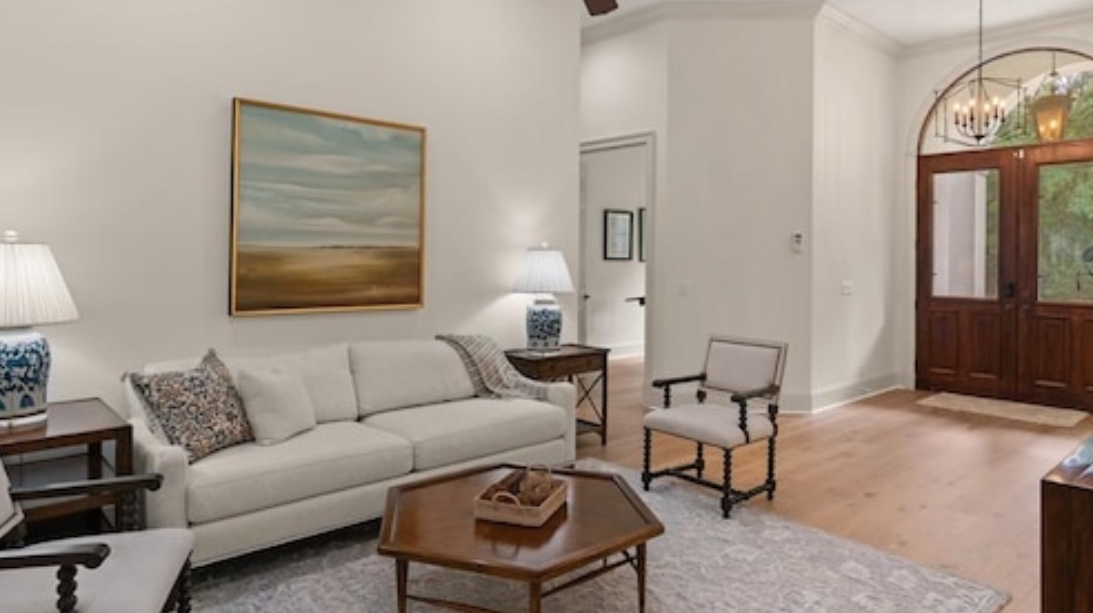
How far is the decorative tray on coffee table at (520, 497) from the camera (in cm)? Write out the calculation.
Endpoints: (478, 496), (564, 506)
Actual span ~ 31.5 cm
Span in pixels = sqrt((564 - 478)**2 + (506 - 496)**2) = 87 px
Focal length ~ 710 px
Distance = focal length * actual span / span in pixels = 710 * 31.5 / 87 = 257.1 cm
